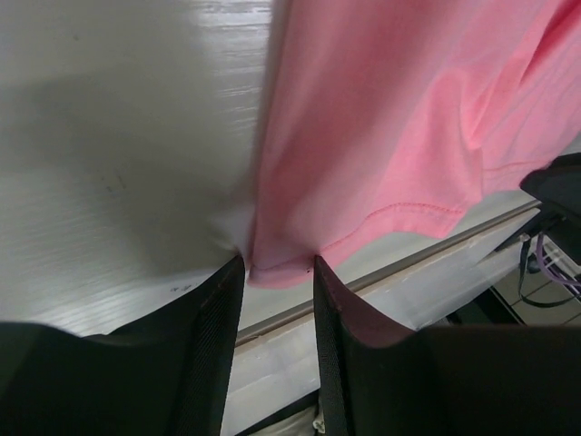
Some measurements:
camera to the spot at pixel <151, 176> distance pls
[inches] 3.6 in.
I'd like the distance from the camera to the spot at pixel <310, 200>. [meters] The camera is 0.124 m from the spot at pixel <310, 200>.
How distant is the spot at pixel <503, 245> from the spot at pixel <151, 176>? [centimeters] Close to 42.2 cm.
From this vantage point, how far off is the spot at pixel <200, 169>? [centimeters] About 9.7 cm from the camera.
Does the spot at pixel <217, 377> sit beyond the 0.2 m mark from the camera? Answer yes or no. no
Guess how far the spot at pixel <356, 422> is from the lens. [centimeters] Looks like 6.1 cm.
